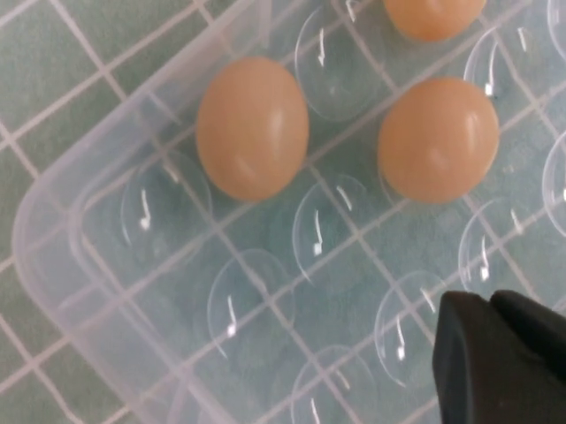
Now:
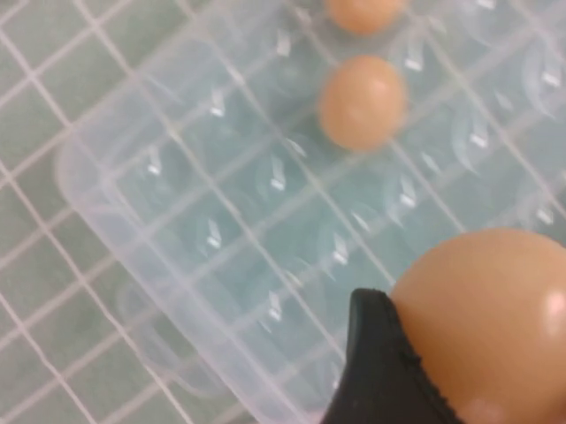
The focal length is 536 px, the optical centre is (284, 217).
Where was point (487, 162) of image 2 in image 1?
out of view
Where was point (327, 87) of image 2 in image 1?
[402, 119]
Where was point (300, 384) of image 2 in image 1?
out of view
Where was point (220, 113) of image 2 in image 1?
hidden
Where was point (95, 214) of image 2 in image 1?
[49, 273]
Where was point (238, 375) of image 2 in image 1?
out of view
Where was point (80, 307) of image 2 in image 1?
[29, 401]
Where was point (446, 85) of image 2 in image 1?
[527, 115]
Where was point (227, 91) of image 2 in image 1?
hidden
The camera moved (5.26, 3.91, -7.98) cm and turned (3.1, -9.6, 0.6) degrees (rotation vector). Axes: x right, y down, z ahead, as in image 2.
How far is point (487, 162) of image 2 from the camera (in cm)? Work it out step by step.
Match in image 1: out of view, so can't triangulate
Depth ≈ 28.9 cm
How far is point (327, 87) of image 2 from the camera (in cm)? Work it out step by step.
Match in image 1: (402, 119)
Lens distortion: small
Without the rotation = (402, 119) rotated by (-3.1, 9.6, -0.6) degrees = (498, 143)
Shift in x = 498 - 327 = 171 px
Pixels from centre = 498 - 284 = 214 px
Depth = (focal length · move right - pixels from centre · move ahead) / shift = (536 · 5.26 - 214 · (-7.98)) / 171 = (2819.36 - (-1707.72)) / 171 = 4527.08 / 171 = 26.5 cm
